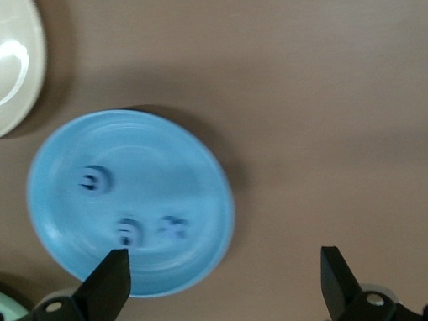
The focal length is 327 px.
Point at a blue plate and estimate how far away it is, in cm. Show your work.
Position in the image: (161, 175)
Edge pixels: (30, 169), (231, 234)
Apparent size = √((231 − 30)² + (234 − 169)²) = 211 px
Physical size ≈ 20.0 cm
Depth = focal length × physical size / apparent size = 327 × 20.0 / 211 = 31.0 cm
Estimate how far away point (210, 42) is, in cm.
29.3
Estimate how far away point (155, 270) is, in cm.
34.0
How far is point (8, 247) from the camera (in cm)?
35.8
